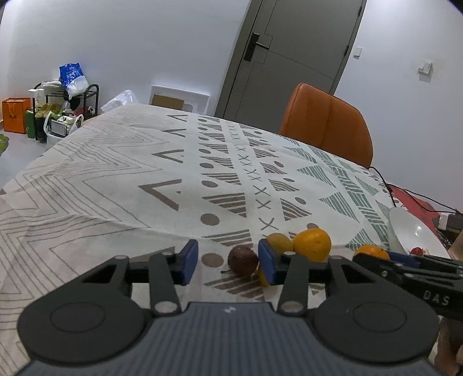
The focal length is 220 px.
narrower than 5 centimetres, the brown fruit? Write 1 for yes and 0 for no.
=> 1
The brown fruit is how far from the camera? Reply in plain English.
=> The range from the camera to the brown fruit is 15.8 centimetres.
